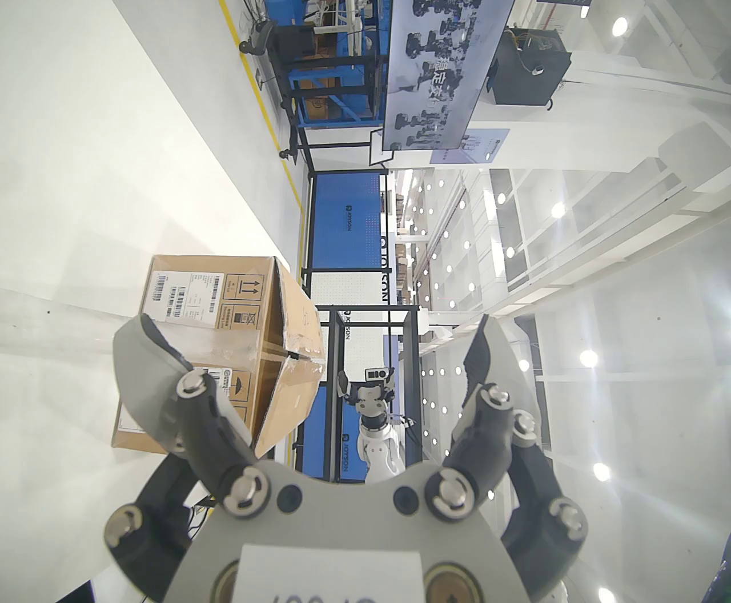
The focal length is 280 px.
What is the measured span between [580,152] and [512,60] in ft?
5.423

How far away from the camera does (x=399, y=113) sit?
2.498 metres

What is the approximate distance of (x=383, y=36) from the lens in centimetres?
267.1

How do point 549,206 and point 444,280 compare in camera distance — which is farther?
point 444,280

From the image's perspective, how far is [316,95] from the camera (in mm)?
2500

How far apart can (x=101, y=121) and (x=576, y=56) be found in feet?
16.913

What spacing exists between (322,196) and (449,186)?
2.821 meters

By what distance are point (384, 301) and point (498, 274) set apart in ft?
10.371

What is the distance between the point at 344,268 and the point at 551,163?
3.264 m

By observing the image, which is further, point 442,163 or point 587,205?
point 587,205

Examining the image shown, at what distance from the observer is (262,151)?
7.481ft

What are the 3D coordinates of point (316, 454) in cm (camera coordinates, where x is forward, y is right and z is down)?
(313.7, -38.8, 171.8)

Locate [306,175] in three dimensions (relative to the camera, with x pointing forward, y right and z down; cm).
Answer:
(378.5, -60.3, -182.8)

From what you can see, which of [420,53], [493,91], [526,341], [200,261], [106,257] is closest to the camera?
[106,257]

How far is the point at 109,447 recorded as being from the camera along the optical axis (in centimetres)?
28.6

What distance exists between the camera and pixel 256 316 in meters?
0.318

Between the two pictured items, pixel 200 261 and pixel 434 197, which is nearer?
pixel 200 261

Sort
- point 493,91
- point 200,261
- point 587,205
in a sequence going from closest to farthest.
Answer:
point 200,261, point 493,91, point 587,205

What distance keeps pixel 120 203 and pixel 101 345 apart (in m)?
0.157

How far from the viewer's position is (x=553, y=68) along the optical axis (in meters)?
2.692

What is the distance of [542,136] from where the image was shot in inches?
129.27

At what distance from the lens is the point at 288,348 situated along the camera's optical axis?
319mm

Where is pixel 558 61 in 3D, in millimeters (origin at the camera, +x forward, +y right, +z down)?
(2614, 2198, -2582)
